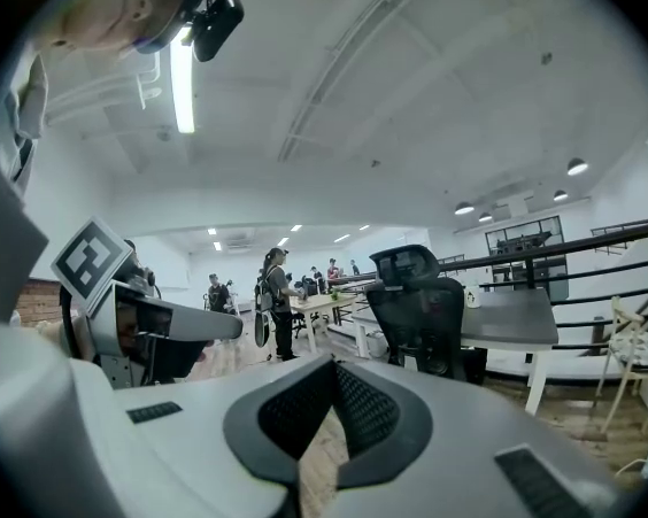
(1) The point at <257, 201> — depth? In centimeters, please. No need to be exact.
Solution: The point at <257, 201> sits about 273 centimeters away.
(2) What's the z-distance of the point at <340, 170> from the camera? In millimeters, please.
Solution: Approximately 3374 millimeters.
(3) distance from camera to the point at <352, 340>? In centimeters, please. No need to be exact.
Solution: 253 centimeters.
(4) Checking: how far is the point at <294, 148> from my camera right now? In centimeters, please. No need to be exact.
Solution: Close to 264 centimeters.
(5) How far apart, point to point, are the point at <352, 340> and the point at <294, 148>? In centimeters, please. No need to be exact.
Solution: My estimate is 326 centimeters.
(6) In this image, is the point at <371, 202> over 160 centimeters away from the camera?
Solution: yes
